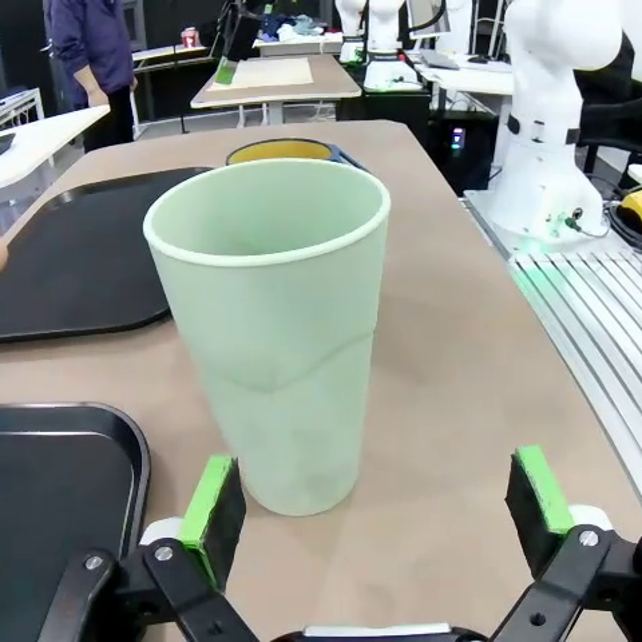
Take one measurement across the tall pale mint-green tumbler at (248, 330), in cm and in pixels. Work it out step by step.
Actual size ≈ 7.1 cm
Endpoints: (175, 322), (370, 345)
Size in pixels = √((370 − 175)² + (345 − 322)²) = 196 px
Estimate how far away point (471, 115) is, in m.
2.784
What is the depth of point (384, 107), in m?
1.681
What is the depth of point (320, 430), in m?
0.188
